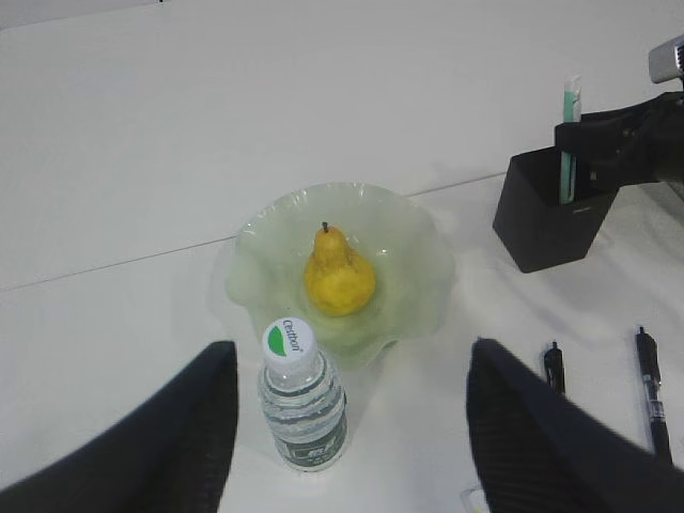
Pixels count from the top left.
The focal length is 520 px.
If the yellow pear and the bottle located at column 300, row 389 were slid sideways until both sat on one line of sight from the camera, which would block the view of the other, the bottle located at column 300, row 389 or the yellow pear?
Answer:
The bottle
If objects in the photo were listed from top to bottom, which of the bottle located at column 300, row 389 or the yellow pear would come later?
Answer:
The bottle
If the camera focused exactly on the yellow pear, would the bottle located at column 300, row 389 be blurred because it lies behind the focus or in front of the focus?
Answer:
In front of the focus
